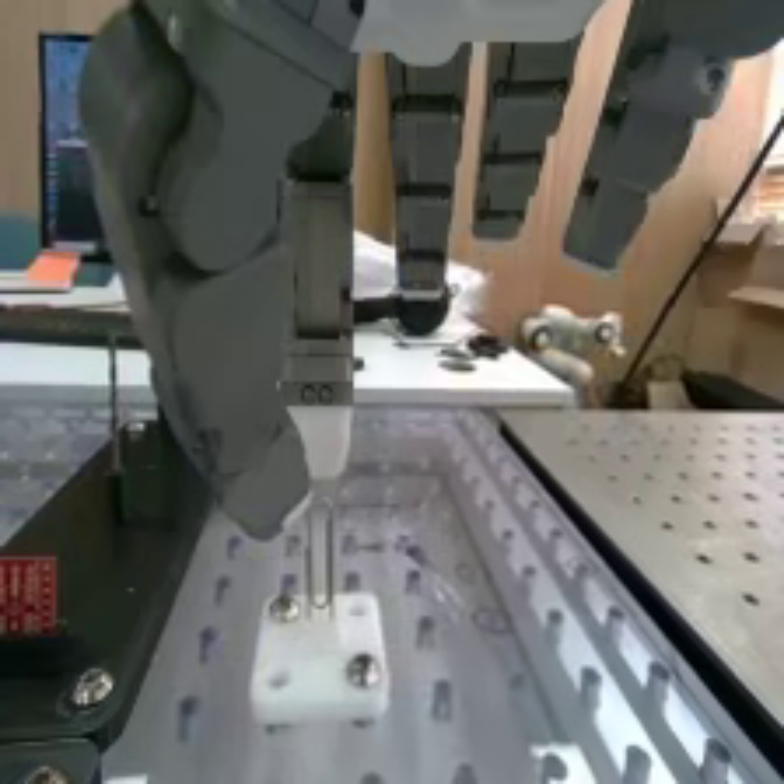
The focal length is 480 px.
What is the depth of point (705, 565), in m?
0.217
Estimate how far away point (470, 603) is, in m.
0.185
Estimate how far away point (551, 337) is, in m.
2.624
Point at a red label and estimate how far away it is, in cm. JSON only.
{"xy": [29, 586], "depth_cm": 13.8}
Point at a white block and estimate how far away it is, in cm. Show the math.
Pixel: (299, 666)
Edge pixels: (258, 661), (384, 655)
Apparent size = sqrt((384 - 258)^2 + (661 - 655)^2) = 126 px
Actual size: about 3.7 cm
Depth = focal length * actual size / apparent size = 480 * 3.7 / 126 = 14.1 cm
